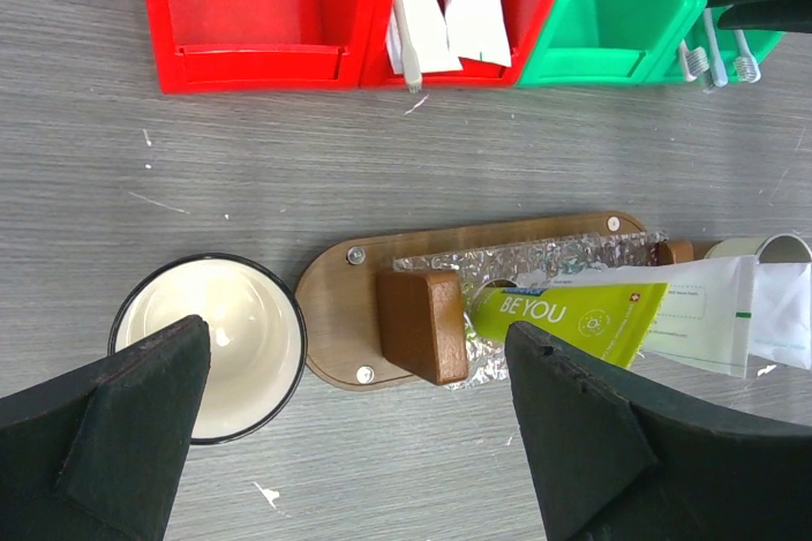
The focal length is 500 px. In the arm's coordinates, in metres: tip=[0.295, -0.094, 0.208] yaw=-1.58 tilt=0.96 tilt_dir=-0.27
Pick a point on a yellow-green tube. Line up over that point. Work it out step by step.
Yellow-green tube: at (596, 316)
Where the gripper would land: (290, 311)
Gap right in the image ≈ 0.119 m
Gap up in the image ≈ -0.002 m
Image right, in the arm's axes = (cos(yaw), sin(yaw)) = (cos(-1.58), sin(-1.58)) = (-0.009, -1.000)
Image up, in the arm's axes = (-sin(yaw), cos(yaw)) = (1.000, -0.009)
Move = gap right × image right + gap up × image up = 0.119 × (-0.009, -1.000) + (-0.002) × (1.000, -0.009) = (-0.003, -0.119) m
New position = tip + move = (0.295, -0.094) + (-0.003, -0.119) = (0.292, -0.213) m
Length of the move = √((-0.003)² + (-0.119)²) = 0.119 m
Lined up before the move (within 0.02 m)? 0.119 ≥ 0.02, so no
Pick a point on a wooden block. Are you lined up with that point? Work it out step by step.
Wooden block: at (420, 295)
Where the gripper would land: (290, 311)
Gap right in the image ≈ 0.070 m
Gap up in the image ≈ 0.007 m
Image right, in the arm's axes = (cos(yaw), sin(yaw)) = (cos(-1.58), sin(-1.58)) = (-0.009, -1.000)
Image up, in the arm's axes = (-sin(yaw), cos(yaw)) = (1.000, -0.009)
Move = gap right × image right + gap up × image up = 0.070 × (-0.009, -1.000) + 0.007 × (1.000, -0.009) = (0.006, -0.070) m
New position = tip + move = (0.295, -0.094) + (0.006, -0.070) = (0.301, -0.164) m
Length of the move = √(0.006² + (-0.070)²) = 0.070 m
Lined up (within 0.02 m)? 0.070 ≥ 0.02, so no
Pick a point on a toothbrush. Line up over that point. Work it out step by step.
Toothbrush: at (746, 62)
Where the gripper would land: (290, 311)
Gap right in the image ≈ 0.380 m
Gap up in the image ≈ 0.194 m
Image right, in the arm's axes = (cos(yaw), sin(yaw)) = (cos(-1.58), sin(-1.58)) = (-0.009, -1.000)
Image up, in the arm's axes = (-sin(yaw), cos(yaw)) = (1.000, -0.009)
Move = gap right × image right + gap up × image up = 0.380 × (-0.009, -1.000) + 0.194 × (1.000, -0.009) = (0.191, -0.382) m
New position = tip + move = (0.295, -0.094) + (0.191, -0.382) = (0.486, -0.476) m
Length of the move = √(0.191² + (-0.382)²) = 0.427 m
Lined up before the move (within 0.02 m)? 0.427 ≥ 0.02, so no
